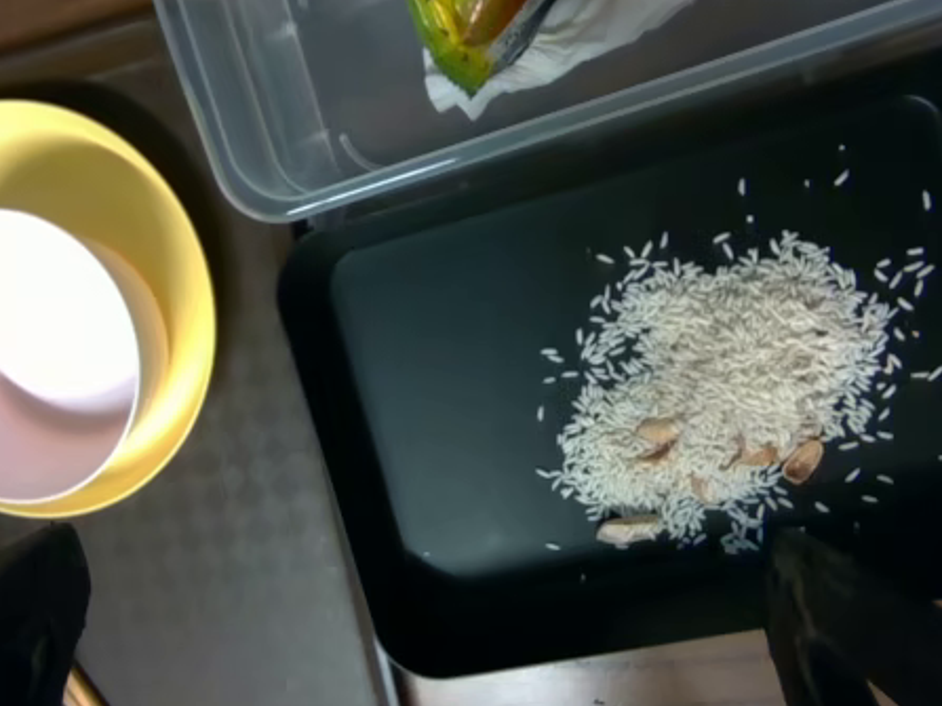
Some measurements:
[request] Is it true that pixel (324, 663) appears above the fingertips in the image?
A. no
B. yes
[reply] A
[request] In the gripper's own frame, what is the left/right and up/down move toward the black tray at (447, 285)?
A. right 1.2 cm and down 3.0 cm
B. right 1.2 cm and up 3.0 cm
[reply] A
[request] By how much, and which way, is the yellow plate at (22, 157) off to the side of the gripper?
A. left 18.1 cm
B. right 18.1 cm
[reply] A
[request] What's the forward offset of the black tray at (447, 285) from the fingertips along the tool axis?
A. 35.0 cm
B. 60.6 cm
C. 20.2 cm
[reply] C
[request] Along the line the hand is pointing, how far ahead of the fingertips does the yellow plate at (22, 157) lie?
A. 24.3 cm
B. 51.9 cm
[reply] A
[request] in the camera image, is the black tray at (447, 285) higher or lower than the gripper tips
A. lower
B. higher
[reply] B
